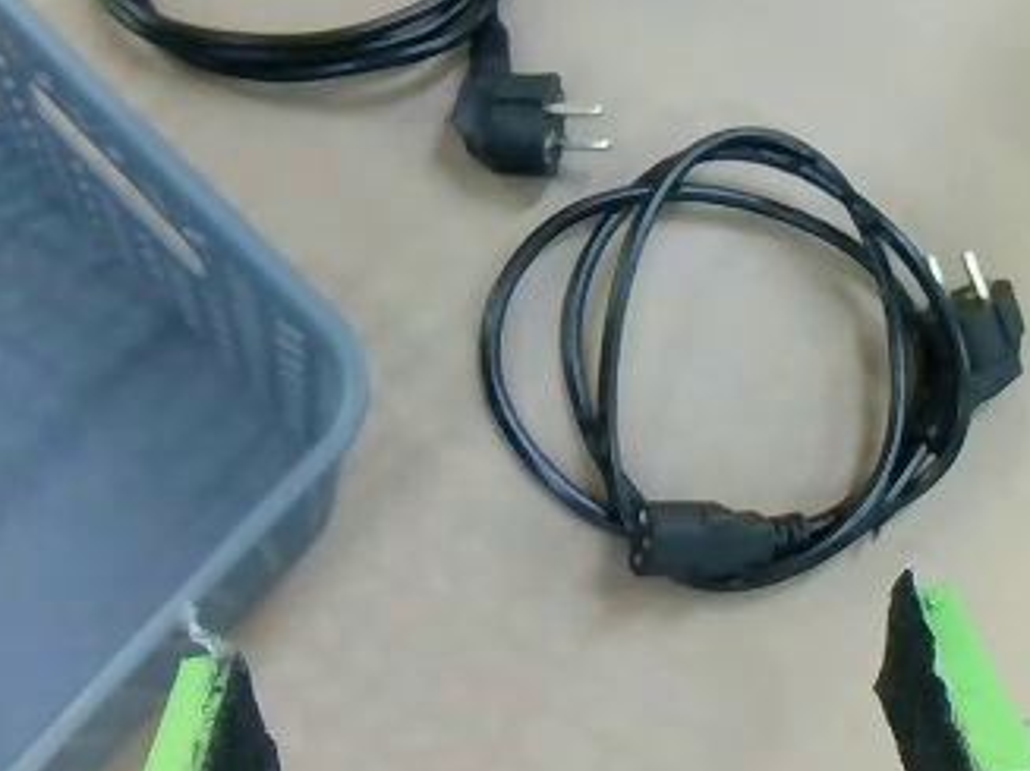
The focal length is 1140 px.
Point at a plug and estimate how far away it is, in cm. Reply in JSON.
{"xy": [511, 114], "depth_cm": 38.5}
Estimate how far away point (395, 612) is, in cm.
35.8
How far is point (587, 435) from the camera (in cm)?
38.2
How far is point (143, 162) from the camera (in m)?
0.264
